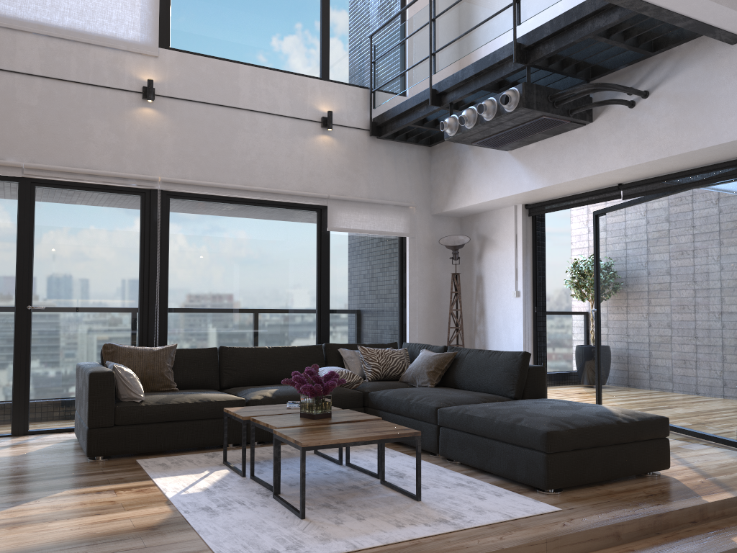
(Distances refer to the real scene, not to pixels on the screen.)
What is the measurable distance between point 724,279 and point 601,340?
1.75 metres

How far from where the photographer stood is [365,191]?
656cm

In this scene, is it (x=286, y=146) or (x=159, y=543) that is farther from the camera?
(x=286, y=146)

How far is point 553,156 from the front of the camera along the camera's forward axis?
538 centimetres

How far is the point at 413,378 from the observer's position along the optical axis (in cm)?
535

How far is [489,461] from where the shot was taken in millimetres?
3744

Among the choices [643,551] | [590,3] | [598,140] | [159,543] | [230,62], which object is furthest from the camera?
[230,62]

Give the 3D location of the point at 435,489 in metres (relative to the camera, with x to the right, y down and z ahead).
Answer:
(0.36, 1.10, 3.44)

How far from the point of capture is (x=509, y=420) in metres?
3.65

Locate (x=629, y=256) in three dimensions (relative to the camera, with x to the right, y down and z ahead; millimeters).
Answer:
(2453, -278, 6000)

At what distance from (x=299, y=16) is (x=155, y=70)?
5.33ft

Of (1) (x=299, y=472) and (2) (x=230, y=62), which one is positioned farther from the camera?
(2) (x=230, y=62)

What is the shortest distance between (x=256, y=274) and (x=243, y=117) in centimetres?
148

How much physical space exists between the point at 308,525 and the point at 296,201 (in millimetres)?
3852

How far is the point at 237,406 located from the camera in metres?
4.56

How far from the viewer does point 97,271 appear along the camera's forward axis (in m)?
5.37

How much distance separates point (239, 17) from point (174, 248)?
229 cm

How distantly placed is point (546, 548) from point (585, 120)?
343 cm

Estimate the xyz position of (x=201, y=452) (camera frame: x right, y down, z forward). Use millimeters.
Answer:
(-1157, 1149, 4411)

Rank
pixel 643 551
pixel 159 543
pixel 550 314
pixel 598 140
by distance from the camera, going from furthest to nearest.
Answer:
pixel 550 314 > pixel 598 140 > pixel 643 551 > pixel 159 543

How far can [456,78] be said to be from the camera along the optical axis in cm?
537

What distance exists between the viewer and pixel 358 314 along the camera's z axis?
6559mm

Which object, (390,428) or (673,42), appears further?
(673,42)
